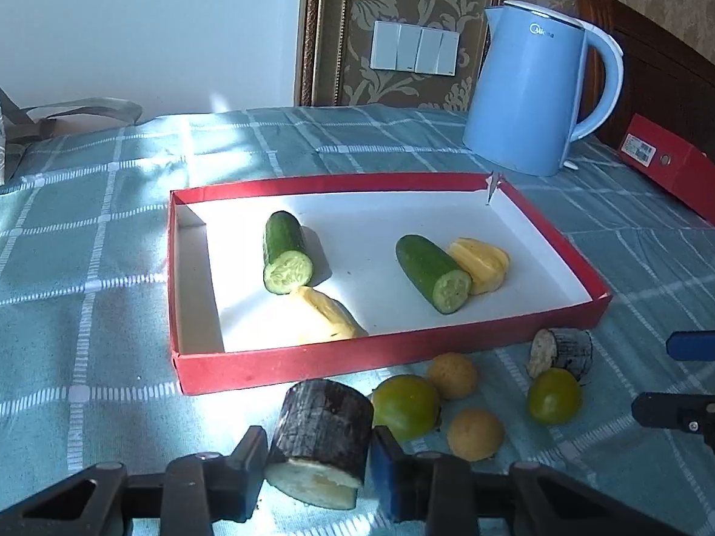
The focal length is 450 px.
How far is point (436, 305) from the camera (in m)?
0.300
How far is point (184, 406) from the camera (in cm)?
23.8
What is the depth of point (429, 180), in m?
0.405
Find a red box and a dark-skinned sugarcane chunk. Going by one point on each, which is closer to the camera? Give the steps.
Red box: at (693, 171), depth ≈ 51.7 cm
Dark-skinned sugarcane chunk: at (323, 438), depth ≈ 13.6 cm
Comparison: 13.6 < 51.7
Answer: dark-skinned sugarcane chunk
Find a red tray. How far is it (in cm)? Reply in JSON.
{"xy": [365, 359], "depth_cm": 25.9}
